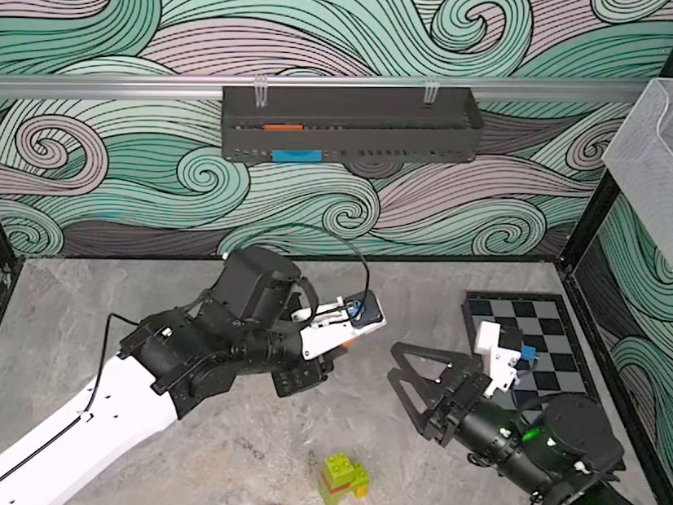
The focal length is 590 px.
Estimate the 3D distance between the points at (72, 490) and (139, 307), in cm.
72.3
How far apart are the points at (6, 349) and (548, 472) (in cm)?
91.8
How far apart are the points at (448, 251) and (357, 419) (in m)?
0.473
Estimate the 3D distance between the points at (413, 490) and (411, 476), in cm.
2.3
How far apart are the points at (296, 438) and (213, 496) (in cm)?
16.4
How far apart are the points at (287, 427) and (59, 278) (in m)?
0.567
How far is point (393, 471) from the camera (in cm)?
93.6
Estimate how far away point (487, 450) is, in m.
0.606
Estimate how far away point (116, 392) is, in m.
0.471
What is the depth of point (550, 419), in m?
0.528
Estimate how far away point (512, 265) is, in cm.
123.8
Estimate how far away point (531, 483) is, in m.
0.583
